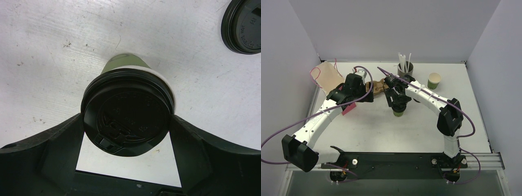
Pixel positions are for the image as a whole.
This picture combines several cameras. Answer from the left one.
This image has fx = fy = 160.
the loose black lid at (242, 26) along-axis offset from the gripper tips - 12.1 centimeters
the loose black lid at (242, 26) left/right from fingers - 15.0 centimeters right
